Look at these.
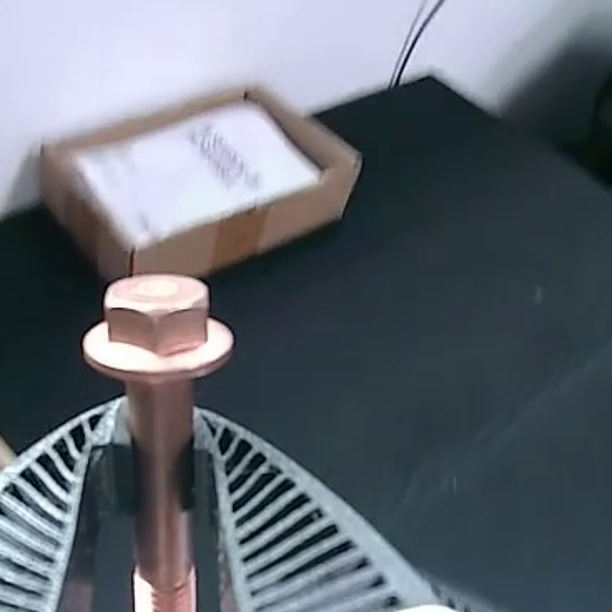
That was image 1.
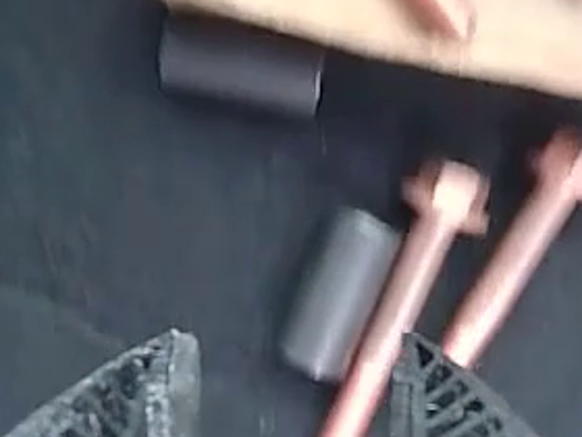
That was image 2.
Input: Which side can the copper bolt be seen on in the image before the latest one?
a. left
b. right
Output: a.
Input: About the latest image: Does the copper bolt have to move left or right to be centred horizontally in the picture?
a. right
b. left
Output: b.
